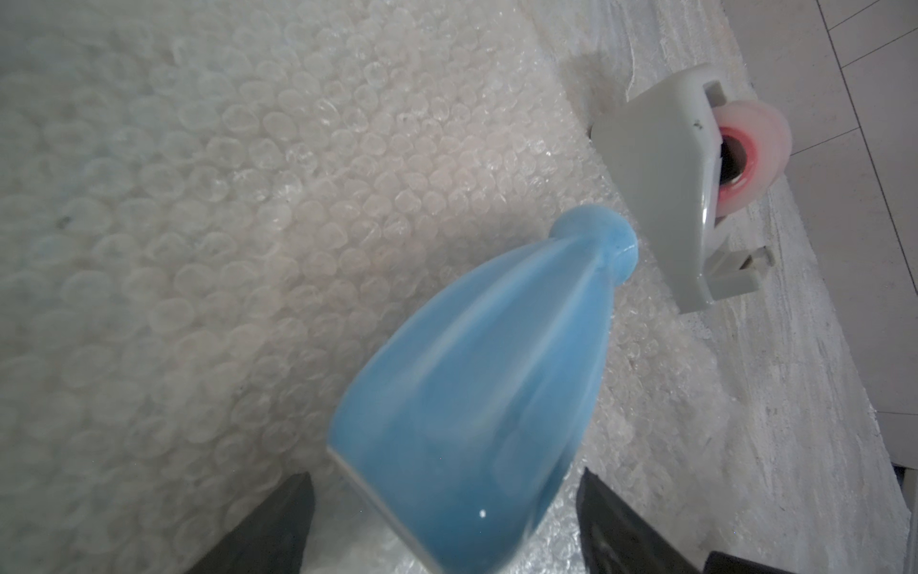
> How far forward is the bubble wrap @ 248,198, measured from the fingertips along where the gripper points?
approx. 3.5 cm
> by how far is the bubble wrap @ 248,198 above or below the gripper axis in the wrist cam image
up 6.9 cm
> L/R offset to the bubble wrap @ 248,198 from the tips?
left 6.0 cm
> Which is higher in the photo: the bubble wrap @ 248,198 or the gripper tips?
the bubble wrap @ 248,198
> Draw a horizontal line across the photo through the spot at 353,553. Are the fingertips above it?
yes
